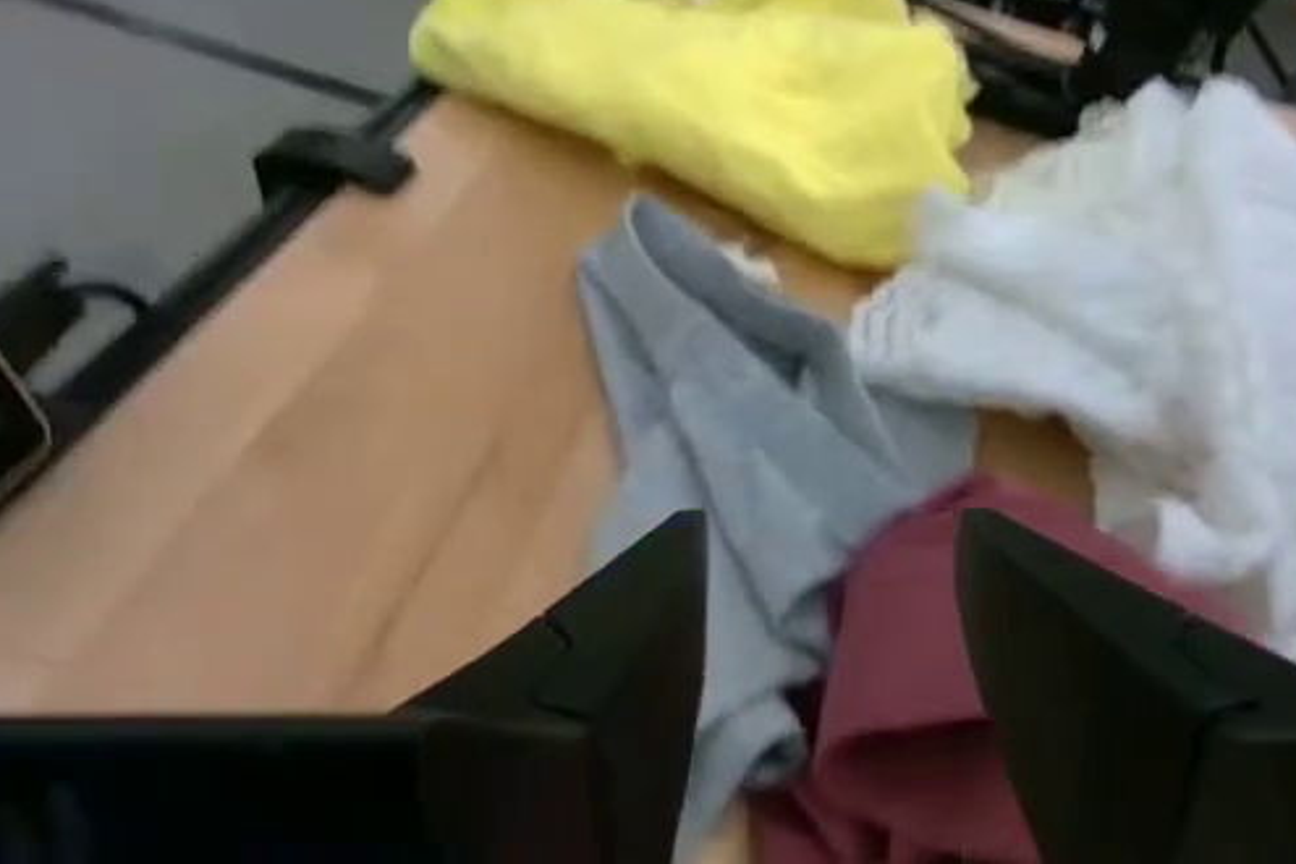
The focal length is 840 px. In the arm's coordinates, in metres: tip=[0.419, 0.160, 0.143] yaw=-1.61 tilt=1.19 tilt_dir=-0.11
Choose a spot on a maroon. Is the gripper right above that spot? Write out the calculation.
Maroon: pixel (938, 682)
Spot straight below the gripper: below the image
Offset right in the image: about 0.050 m
Offset up in the image: about 0.031 m
Image right, in the arm's axes = (cos(yaw), sin(yaw)) = (cos(-1.61), sin(-1.61)) = (-0.039, -0.999)
Image up, in the arm's axes = (-sin(yaw), cos(yaw)) = (0.999, -0.039)
Move = offset right * image right + offset up * image up = 0.050 * (-0.039, -0.999) + 0.031 * (0.999, -0.039) = (0.029, -0.051) m
Target = tip + move = (0.419, 0.160) + (0.029, -0.051) = (0.448, 0.109) m
Distance to move = sqrt(0.029^2 + (-0.051)^2) = 0.059 m
Lined up (within 0.02 m)? 0.059 >= 0.02, so no
